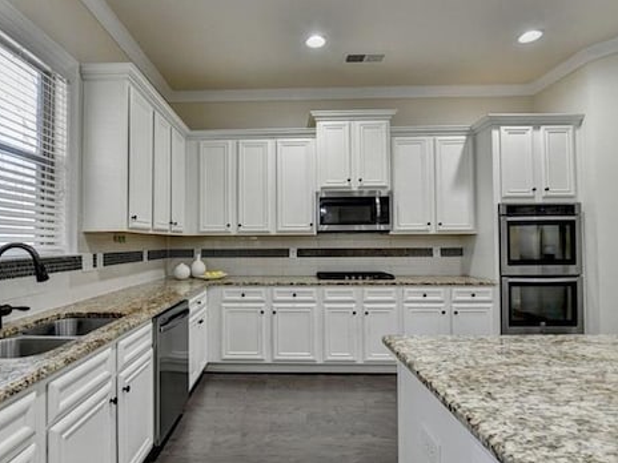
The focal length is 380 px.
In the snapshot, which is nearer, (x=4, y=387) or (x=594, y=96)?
(x=4, y=387)

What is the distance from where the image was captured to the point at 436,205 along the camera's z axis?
4.05 metres

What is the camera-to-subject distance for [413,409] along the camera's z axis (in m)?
1.41

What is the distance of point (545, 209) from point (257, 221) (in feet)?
9.08

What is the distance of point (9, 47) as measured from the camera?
1.91m

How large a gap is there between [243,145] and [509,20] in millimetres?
2590

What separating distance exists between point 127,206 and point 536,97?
4.44 meters

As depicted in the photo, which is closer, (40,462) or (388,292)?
(40,462)

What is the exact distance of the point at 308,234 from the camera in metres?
4.10

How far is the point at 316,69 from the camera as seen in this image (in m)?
3.91

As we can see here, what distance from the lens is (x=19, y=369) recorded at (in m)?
1.15

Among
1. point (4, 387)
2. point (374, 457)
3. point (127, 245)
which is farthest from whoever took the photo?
point (127, 245)

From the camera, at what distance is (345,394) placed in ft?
10.6

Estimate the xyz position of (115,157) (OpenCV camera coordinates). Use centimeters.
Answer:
(-131, -49, 249)

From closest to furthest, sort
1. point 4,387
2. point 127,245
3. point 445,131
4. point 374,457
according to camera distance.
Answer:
point 4,387 → point 374,457 → point 127,245 → point 445,131

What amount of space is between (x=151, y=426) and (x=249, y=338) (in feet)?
5.15

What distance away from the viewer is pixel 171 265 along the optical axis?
4.27 metres

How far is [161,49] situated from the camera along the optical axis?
3446 millimetres

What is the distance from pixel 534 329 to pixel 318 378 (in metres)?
2.07

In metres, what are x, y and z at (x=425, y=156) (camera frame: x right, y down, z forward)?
(1.21, -0.78, 4.07)

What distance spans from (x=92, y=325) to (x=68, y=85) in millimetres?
1551

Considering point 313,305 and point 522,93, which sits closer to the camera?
point 313,305

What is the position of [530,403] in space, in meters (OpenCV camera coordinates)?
(0.53, 0.42, 0.94)
